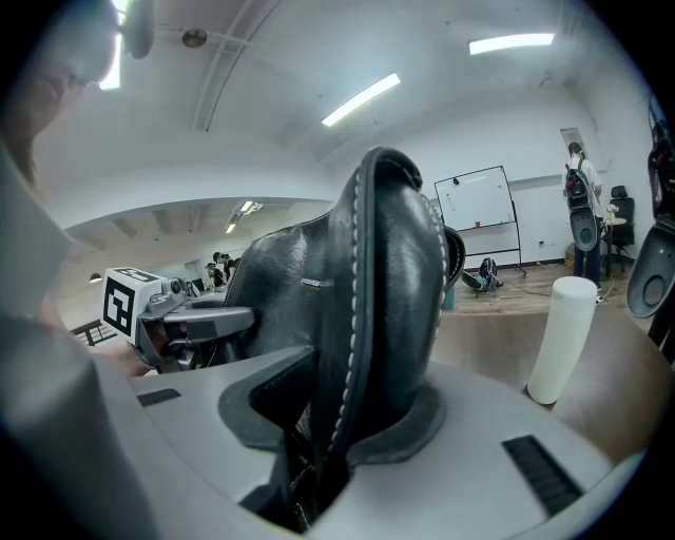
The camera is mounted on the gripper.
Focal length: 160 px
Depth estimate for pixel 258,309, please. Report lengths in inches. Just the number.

6.7

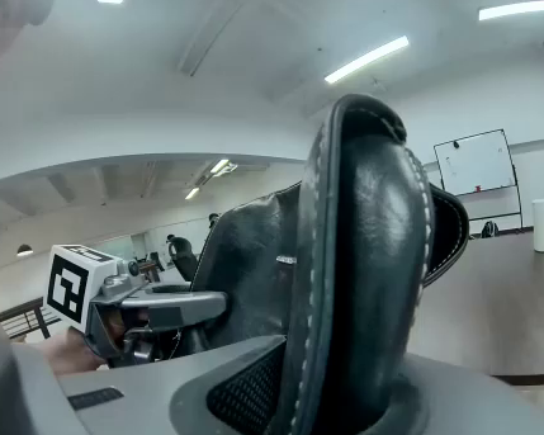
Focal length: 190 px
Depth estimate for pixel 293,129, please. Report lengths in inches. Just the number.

142.1

